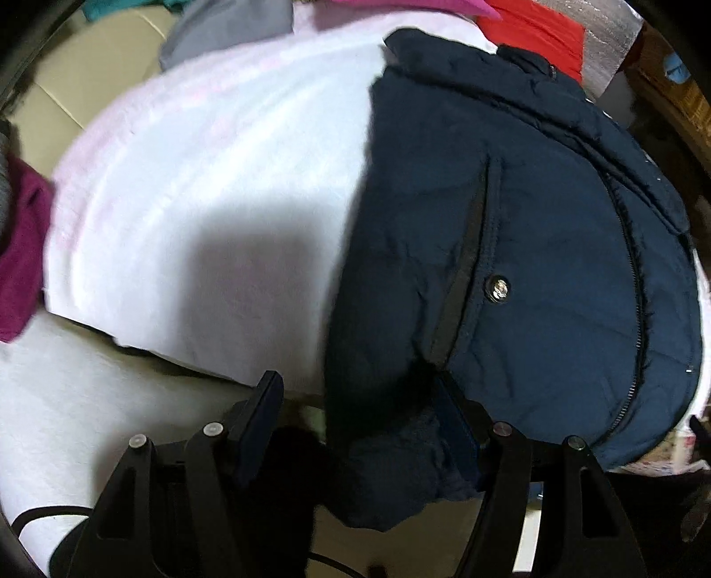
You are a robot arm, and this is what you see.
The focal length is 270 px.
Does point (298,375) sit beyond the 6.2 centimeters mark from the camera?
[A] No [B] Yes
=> B
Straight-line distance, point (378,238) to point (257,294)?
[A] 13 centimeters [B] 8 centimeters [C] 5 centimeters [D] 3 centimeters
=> B
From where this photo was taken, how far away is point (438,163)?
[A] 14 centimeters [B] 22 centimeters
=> A
